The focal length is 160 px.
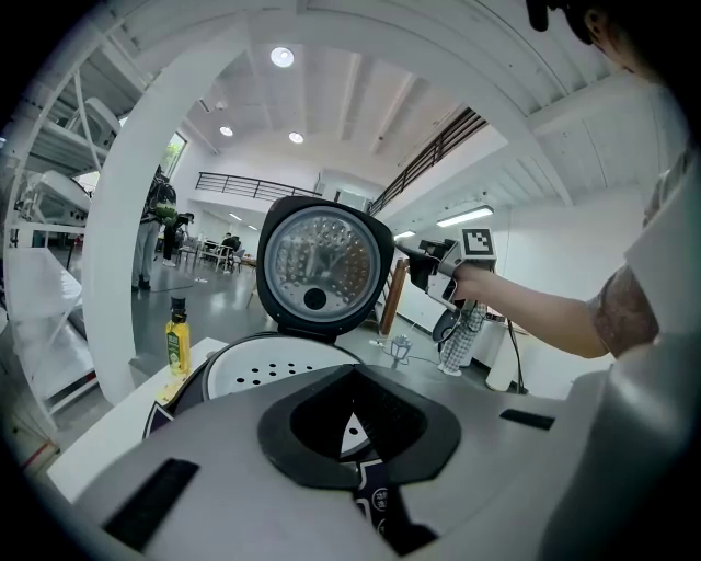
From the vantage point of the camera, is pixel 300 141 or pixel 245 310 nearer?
pixel 245 310

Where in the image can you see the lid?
[320, 264]

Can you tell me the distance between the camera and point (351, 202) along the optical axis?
7166 mm

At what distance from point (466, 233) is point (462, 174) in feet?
7.327

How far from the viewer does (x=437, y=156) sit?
2273mm

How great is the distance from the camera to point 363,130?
195.39 inches

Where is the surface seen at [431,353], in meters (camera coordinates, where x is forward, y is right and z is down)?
(2.366, 1.281, 1.123)

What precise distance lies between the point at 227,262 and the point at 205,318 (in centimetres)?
340.1

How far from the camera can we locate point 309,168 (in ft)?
19.351

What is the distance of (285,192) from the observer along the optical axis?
580.5 cm

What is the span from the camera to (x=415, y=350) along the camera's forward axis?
239.7cm

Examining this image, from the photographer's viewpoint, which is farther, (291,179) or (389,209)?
(291,179)

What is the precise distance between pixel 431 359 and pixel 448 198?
2624 millimetres

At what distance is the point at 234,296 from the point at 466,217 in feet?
13.577

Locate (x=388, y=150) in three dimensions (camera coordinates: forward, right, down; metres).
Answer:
(5.561, 1.532, -5.351)

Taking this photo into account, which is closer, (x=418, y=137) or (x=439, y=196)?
(x=439, y=196)

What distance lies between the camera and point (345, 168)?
19.794 feet

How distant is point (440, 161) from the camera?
197.5cm
